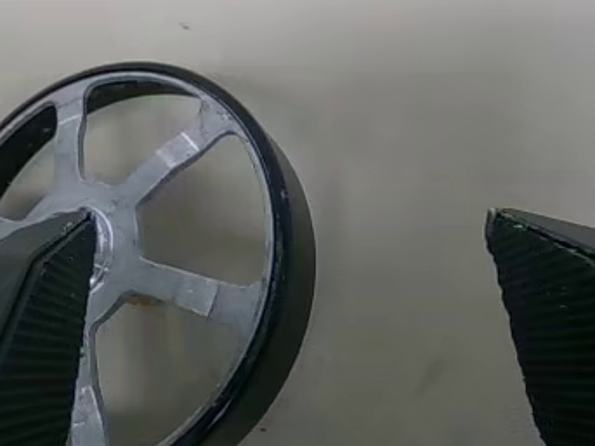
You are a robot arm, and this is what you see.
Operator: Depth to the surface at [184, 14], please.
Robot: 0.174 m
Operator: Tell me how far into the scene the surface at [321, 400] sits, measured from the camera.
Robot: 0.137 m
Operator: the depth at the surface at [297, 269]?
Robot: 0.121 m
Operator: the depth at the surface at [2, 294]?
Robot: 0.070 m
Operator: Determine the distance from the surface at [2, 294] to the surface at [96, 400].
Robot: 0.053 m
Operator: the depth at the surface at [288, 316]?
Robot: 0.119 m
